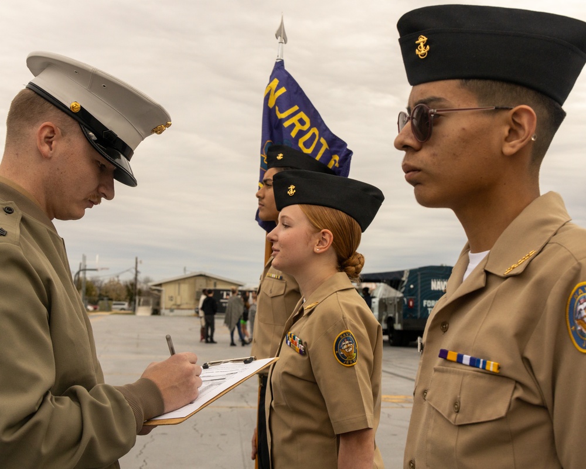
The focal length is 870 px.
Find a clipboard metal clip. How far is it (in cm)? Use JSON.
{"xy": [230, 360], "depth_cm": 180.6}
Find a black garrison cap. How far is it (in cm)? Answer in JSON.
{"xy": [327, 194], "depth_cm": 200.0}
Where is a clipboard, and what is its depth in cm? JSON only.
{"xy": [214, 386], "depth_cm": 153.3}
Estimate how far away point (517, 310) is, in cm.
121.3
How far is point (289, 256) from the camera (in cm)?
195.9
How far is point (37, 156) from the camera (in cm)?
147.4
